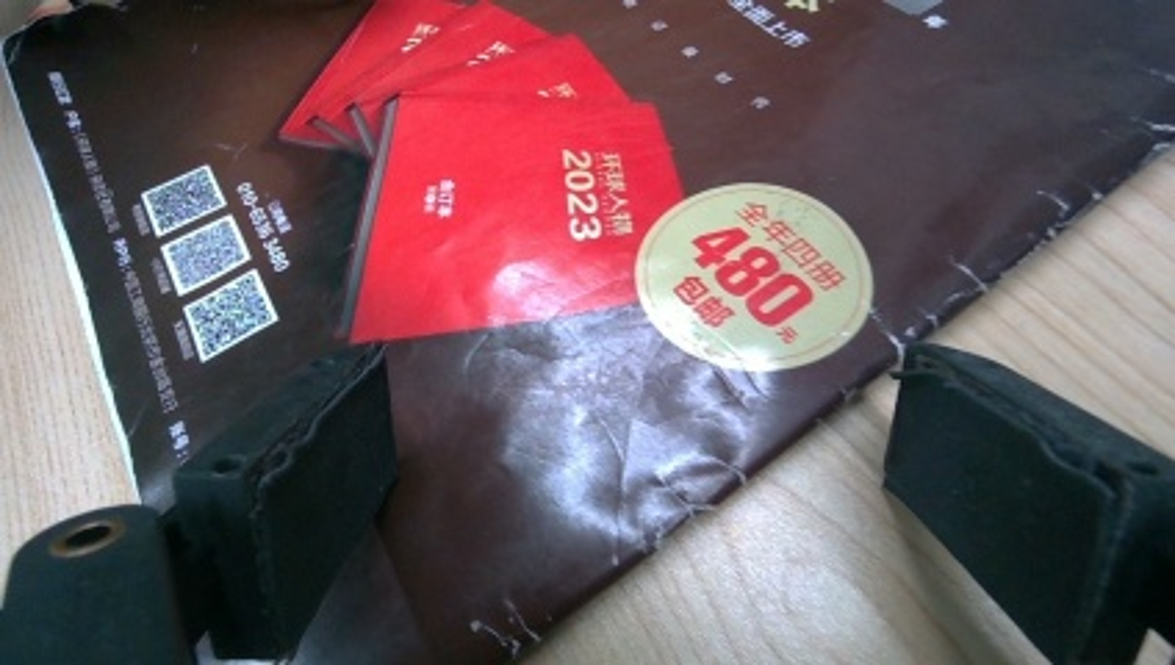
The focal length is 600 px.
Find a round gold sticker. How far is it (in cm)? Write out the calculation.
Location: (752, 261)
Endpoints: (638, 277), (871, 277)
Size in pixels = 871 - 638 = 233 px
True size ≈ 4.3 cm
Distance from the camera = focal length · true size / size in pixels = 600 · 4.3 / 233 = 11.1 cm
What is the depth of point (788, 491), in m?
0.101
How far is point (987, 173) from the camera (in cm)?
12.1
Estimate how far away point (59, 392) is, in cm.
12.3
